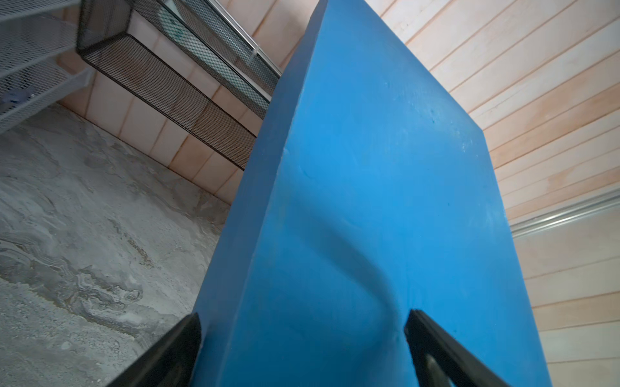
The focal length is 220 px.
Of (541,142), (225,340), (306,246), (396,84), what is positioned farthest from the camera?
(541,142)

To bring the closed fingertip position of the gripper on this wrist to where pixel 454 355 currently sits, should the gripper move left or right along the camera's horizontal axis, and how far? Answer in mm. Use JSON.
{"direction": "right", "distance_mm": 46}

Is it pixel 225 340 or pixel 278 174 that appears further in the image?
pixel 278 174

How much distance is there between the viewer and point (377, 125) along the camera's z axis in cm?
14.7

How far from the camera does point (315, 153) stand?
0.364 ft

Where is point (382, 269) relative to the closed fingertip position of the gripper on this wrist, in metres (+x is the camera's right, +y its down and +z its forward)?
(0.039, -0.017, 0.014)

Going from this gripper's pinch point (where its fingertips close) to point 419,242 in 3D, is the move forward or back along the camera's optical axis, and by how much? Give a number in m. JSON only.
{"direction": "forward", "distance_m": 0.036}

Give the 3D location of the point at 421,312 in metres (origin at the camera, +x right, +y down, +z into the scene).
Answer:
(0.048, 0.044, 0.089)

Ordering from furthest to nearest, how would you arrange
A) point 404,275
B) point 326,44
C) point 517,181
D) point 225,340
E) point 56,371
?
1. point 517,181
2. point 56,371
3. point 326,44
4. point 404,275
5. point 225,340

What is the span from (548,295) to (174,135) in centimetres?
109.3

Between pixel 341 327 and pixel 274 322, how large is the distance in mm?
29

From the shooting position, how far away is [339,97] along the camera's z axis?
0.14 m

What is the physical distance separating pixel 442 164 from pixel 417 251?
95 mm

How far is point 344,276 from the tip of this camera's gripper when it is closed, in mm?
25

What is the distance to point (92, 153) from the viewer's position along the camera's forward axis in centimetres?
46.7

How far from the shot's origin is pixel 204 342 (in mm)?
84

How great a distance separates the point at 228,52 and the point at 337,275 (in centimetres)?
40.6

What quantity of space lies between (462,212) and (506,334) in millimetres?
81

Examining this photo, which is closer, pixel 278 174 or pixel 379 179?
pixel 278 174

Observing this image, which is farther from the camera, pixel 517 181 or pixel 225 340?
pixel 517 181

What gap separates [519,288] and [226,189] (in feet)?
2.02

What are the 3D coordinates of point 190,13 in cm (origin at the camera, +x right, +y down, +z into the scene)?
(-17.1, -25.8, 32.4)

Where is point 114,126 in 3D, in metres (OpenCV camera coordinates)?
(-0.445, -0.157, 0.507)

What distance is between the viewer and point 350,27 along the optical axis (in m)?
0.18

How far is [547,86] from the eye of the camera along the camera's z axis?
0.44 metres

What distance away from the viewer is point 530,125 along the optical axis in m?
0.50

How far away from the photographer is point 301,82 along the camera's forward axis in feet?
0.43
